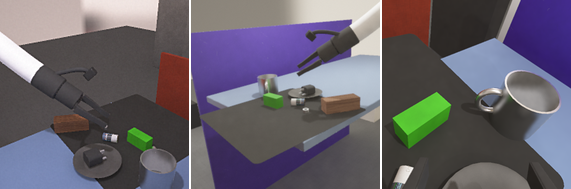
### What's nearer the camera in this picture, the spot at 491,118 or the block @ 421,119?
Should be the block @ 421,119.

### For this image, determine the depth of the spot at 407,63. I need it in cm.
It's 34.8cm away.

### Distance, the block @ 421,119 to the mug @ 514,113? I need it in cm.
Roughly 13.1cm.

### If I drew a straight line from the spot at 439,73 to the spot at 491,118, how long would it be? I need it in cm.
Looks like 14.5cm.

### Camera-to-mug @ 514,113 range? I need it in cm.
It's roughly 25.0cm from the lens.

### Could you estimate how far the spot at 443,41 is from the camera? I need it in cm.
About 154.3cm from the camera.

